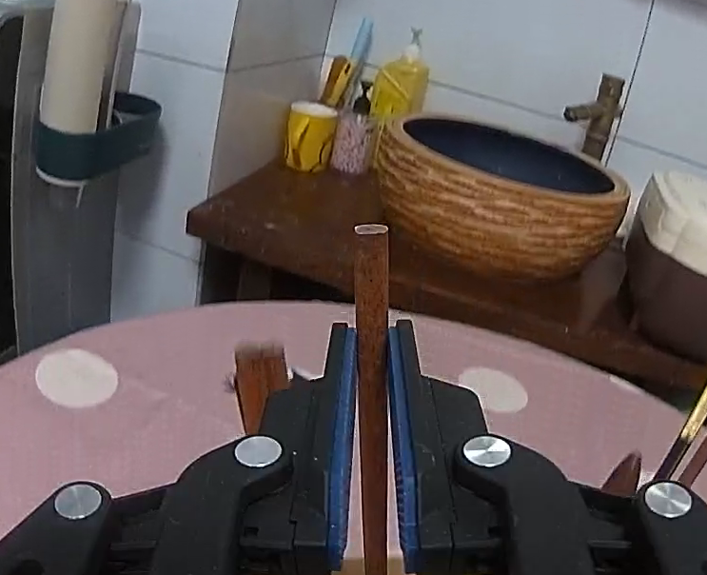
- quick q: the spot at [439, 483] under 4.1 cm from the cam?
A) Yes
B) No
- B)
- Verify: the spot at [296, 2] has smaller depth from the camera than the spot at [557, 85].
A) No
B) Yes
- B)
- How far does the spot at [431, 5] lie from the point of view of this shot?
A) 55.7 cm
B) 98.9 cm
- B)
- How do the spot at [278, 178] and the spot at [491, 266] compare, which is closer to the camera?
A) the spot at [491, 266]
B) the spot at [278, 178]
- A)
